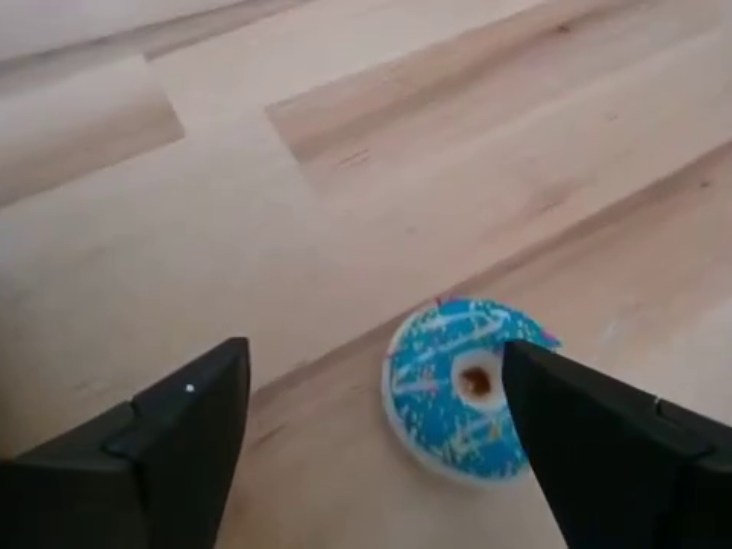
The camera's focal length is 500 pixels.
the blue donut at (x=467, y=388) depth (from camera): 5.1 in
the spot at pixel (x=543, y=52) camera distance: 8.1 in
the spot at pixel (x=195, y=310) range from camera: 5.9 in
point-to-point distance the blue donut at (x=467, y=388)–the spot at pixel (x=186, y=516): 3.1 in
the spot at pixel (x=696, y=99) distance to camera: 8.0 in
